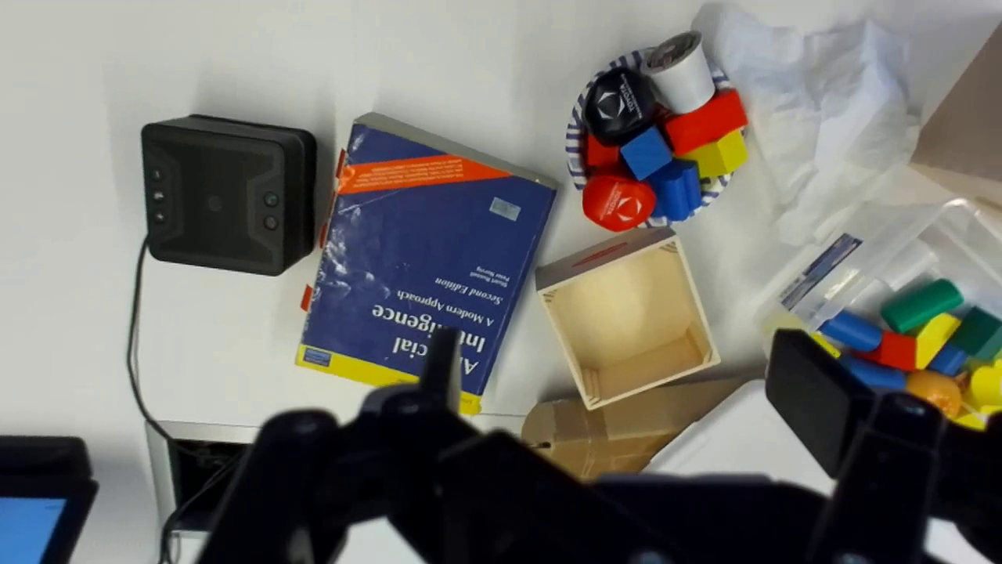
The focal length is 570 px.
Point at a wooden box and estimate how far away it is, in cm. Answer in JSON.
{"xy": [617, 291], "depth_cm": 57.5}
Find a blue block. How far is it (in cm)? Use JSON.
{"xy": [645, 153], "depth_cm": 44.9}
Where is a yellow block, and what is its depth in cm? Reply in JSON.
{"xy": [722, 155], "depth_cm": 46.9}
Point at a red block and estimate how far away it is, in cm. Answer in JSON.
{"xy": [693, 128], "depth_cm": 46.7}
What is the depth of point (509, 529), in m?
0.082
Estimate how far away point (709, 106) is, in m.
0.460
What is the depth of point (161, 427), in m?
0.618
